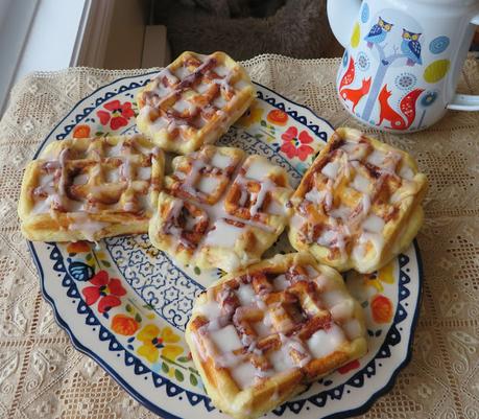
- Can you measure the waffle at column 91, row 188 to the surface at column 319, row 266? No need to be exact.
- Roughly 7 inches.
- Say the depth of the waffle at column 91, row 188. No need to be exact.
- Roughly 22 inches.
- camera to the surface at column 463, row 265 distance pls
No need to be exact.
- Roughly 22 inches.
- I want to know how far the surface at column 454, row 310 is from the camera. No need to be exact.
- Roughly 21 inches.
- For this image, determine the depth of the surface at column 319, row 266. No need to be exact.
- Roughly 21 inches.
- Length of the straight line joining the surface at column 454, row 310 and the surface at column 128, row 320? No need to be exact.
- Roughly 9 inches.
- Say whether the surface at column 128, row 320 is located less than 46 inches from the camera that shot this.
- Yes.
